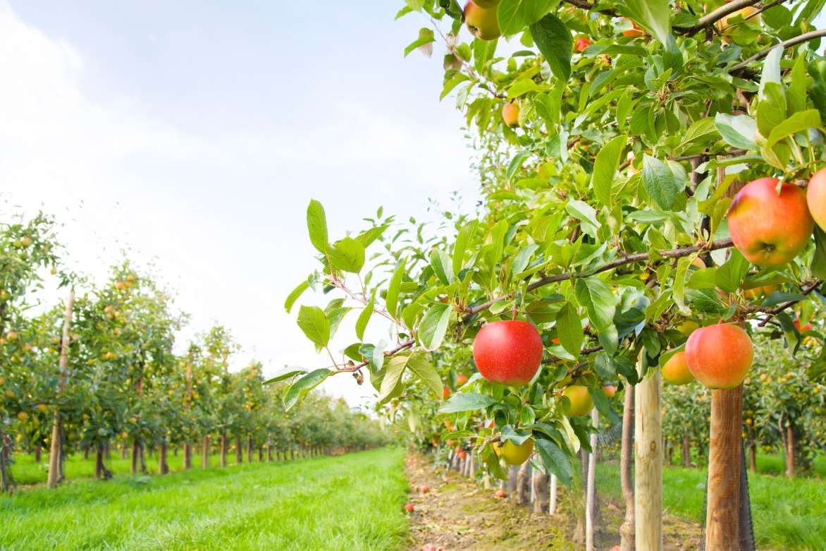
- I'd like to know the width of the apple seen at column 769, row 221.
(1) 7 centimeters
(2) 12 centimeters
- 1
